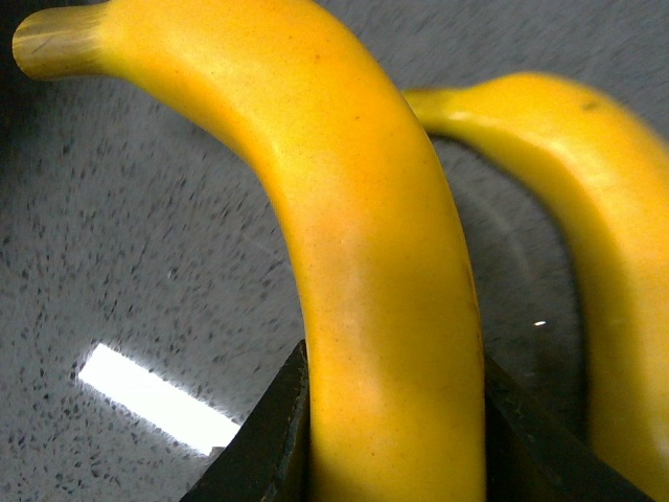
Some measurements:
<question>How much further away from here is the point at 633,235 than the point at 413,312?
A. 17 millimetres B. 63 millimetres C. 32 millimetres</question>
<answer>B</answer>
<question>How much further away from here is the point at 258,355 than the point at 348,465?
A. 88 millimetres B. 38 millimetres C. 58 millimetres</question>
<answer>A</answer>
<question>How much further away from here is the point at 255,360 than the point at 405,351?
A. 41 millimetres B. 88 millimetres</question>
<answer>B</answer>
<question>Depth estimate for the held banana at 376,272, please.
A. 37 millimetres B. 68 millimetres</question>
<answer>B</answer>
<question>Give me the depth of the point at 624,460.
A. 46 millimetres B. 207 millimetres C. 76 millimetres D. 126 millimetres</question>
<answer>D</answer>
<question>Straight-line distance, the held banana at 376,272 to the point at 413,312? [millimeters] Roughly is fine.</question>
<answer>9 millimetres.</answer>
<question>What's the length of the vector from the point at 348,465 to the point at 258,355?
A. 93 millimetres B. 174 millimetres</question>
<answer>A</answer>
